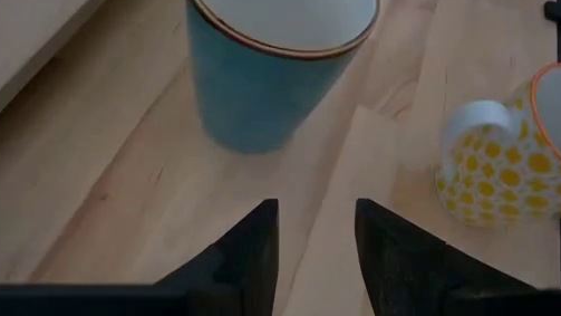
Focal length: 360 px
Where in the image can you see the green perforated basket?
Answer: I can't see the green perforated basket here.
